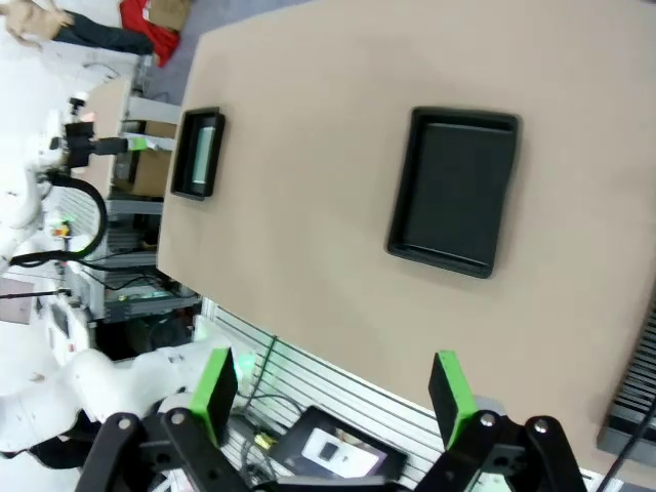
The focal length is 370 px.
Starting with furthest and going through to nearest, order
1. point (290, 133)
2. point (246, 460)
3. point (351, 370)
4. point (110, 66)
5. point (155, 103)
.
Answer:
point (110, 66) → point (155, 103) → point (246, 460) → point (290, 133) → point (351, 370)

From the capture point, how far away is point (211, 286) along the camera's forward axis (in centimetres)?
71.7

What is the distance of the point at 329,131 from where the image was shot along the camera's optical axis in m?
0.543

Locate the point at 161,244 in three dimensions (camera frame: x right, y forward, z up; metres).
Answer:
(-0.408, 0.835, 0.027)

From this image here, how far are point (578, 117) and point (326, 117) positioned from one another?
365mm

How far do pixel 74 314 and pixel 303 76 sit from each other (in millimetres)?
1785

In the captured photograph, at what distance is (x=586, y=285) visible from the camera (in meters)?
0.344

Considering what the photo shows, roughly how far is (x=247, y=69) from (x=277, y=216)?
0.316m

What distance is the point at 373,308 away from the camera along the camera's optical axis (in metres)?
0.507

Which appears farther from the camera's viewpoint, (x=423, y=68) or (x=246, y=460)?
(x=246, y=460)

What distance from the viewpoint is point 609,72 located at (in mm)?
303

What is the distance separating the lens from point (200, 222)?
28.95 inches

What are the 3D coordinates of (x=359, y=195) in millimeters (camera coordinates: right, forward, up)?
(44, 517, 86)

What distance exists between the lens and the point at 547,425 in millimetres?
84

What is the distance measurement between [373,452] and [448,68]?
0.666m

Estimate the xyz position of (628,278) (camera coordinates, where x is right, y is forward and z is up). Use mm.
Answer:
(337, 313, -25)

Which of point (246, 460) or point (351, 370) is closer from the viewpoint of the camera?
point (351, 370)

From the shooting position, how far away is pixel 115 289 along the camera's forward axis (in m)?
1.754

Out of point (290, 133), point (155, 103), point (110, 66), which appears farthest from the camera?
point (110, 66)

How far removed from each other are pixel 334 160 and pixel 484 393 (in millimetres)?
388

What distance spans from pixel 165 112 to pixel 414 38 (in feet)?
7.177

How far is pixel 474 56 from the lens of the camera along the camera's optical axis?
40.4 centimetres

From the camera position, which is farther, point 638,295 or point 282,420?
point 282,420
